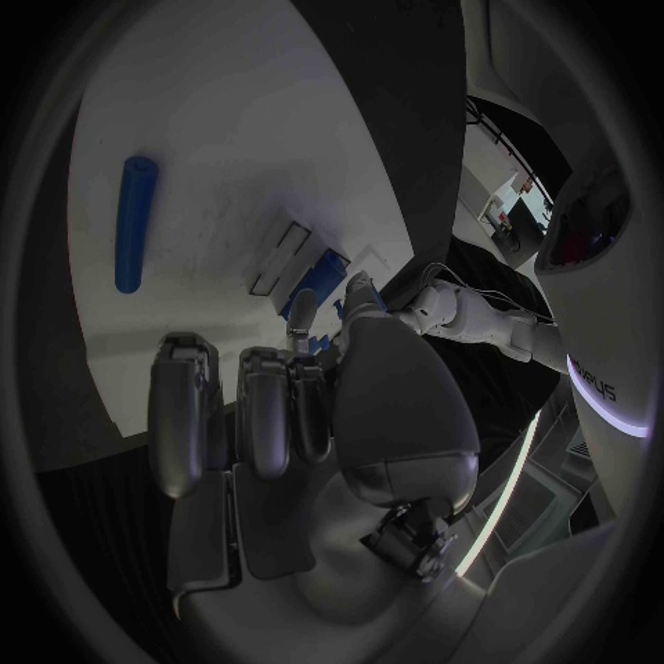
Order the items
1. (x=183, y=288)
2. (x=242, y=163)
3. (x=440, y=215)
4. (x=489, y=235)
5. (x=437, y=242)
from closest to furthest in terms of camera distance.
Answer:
(x=242, y=163)
(x=183, y=288)
(x=440, y=215)
(x=437, y=242)
(x=489, y=235)

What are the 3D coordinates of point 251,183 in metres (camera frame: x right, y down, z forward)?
(-0.040, -0.062, 0.081)

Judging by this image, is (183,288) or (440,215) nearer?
(183,288)

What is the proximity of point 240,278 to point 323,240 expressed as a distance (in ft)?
0.214

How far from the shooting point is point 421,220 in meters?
0.227

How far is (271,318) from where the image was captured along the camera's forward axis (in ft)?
0.647

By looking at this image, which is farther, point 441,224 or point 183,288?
point 441,224

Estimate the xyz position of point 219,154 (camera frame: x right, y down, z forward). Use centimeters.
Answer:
(-4.8, -6.3, 6.1)

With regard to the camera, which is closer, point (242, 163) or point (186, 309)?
point (242, 163)

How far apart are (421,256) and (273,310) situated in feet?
1.030

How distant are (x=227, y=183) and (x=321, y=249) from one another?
0.075 meters

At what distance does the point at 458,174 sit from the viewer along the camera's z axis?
18.5 centimetres

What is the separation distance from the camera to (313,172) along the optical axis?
96mm

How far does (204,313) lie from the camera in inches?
5.06

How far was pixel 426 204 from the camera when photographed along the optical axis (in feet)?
0.656

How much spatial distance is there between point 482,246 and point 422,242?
1.421m

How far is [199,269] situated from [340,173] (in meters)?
0.104

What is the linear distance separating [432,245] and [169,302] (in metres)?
0.423

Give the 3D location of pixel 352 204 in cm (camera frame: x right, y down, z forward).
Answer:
(2.0, -8.1, 13.5)

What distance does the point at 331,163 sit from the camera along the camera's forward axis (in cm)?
9.8

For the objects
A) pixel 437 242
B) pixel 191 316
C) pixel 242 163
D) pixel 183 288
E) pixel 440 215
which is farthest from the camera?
pixel 437 242

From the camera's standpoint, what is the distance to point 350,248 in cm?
18.1

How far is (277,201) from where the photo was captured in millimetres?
99
